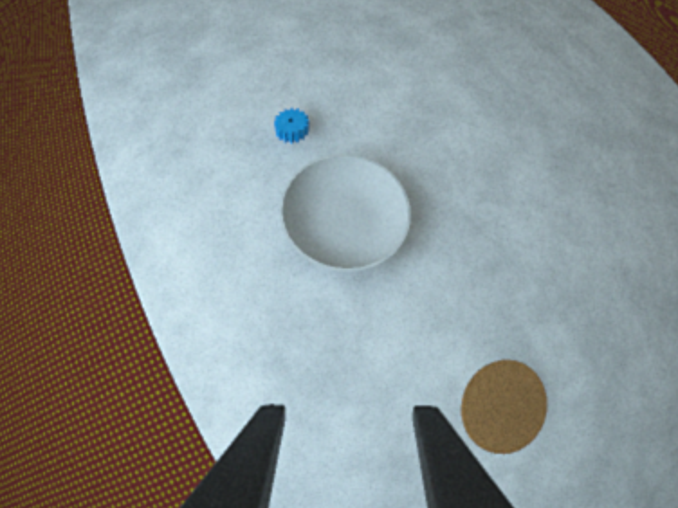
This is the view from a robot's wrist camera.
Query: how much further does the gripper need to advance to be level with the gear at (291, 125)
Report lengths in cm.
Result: About 36.9 centimetres
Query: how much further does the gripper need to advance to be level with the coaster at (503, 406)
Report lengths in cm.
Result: About 21.0 centimetres
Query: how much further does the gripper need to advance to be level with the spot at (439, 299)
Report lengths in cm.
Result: About 27.7 centimetres
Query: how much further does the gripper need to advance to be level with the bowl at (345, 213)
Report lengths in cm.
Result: About 32.2 centimetres
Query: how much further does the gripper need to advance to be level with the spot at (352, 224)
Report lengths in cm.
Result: About 31.5 centimetres
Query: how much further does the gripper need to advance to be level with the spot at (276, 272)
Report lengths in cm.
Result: About 28.1 centimetres
